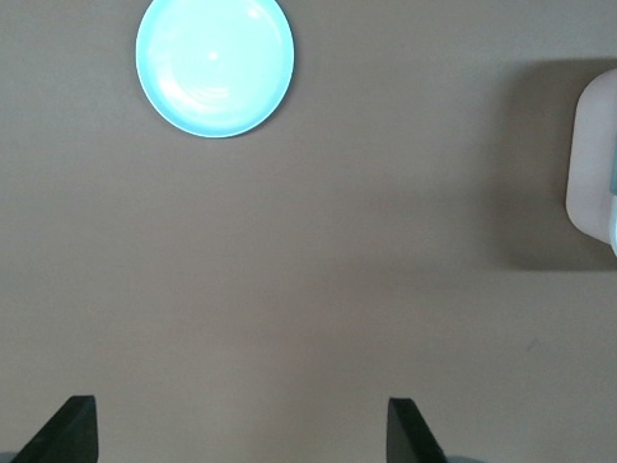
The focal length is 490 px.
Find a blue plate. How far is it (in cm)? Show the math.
Pixel: (213, 42)
Opposite edges: (136, 54), (293, 54)
Size in the image = 293 - 136 = 157 px
Physical size: about 18.2 cm
Depth = focal length * physical size / size in the image = 490 * 18.2 / 157 = 56.8 cm
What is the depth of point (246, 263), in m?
0.638
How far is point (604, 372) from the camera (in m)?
0.654
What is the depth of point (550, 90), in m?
0.582
